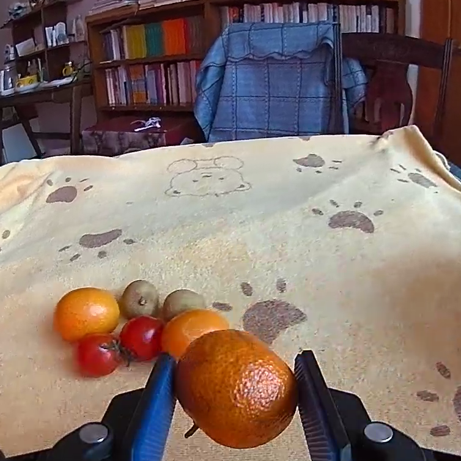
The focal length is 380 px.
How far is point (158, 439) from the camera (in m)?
0.09
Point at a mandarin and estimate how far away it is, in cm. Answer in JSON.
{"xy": [235, 397], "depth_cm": 10.1}
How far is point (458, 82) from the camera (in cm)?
121.1
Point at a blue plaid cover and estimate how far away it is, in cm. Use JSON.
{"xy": [275, 76], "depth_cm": 123.2}
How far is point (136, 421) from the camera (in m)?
0.08
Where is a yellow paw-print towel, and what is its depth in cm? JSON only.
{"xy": [239, 228], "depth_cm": 33.7}
